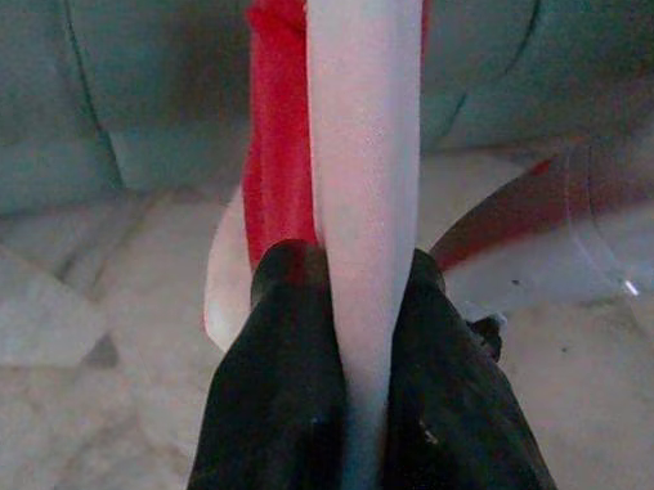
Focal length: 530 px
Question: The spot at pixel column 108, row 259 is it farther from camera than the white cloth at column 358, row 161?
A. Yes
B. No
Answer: A

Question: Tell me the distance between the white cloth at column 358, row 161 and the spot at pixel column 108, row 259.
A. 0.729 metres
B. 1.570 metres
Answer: A

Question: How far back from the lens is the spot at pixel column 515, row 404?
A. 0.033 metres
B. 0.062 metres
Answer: B

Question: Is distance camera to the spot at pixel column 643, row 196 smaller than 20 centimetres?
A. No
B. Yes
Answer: A

